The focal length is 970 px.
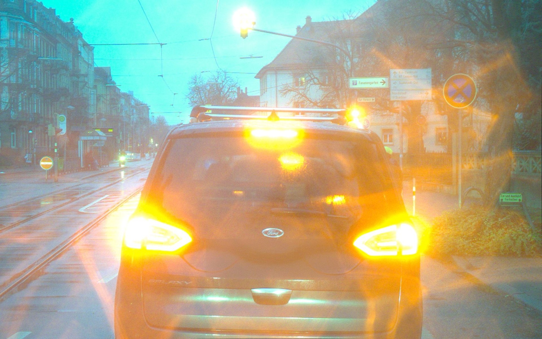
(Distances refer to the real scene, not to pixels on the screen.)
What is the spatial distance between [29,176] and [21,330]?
3955 centimetres

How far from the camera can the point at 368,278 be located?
16.9 feet

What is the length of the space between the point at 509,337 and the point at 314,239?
3.82 metres

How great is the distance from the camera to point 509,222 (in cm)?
1455

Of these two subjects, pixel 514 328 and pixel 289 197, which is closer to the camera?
pixel 289 197

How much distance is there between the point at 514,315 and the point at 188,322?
17.7ft

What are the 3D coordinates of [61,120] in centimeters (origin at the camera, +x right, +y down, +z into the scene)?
(-1008, -221, 4686)

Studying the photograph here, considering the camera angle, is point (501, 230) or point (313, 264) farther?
point (501, 230)

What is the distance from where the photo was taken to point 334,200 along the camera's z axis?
518cm

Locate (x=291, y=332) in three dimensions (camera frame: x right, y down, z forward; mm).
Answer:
(115, 868, 5093)

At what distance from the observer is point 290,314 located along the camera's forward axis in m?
5.08

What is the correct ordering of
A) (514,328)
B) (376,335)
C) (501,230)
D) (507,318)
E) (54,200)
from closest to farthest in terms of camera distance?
(376,335) < (514,328) < (507,318) < (501,230) < (54,200)

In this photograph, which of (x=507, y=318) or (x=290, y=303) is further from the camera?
(x=507, y=318)

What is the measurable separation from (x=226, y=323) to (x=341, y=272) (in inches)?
26.2

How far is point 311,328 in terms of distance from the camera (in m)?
5.14

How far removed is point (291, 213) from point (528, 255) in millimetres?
9444

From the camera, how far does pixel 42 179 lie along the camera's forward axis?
4666 cm

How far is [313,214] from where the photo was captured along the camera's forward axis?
5.21 meters

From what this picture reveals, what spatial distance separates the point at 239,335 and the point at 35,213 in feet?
141

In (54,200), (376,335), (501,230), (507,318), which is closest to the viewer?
(376,335)

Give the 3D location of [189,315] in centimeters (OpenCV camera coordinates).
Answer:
(-42, 79, 515)

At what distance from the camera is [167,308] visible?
5.16 metres

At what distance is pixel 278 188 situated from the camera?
5.24 meters
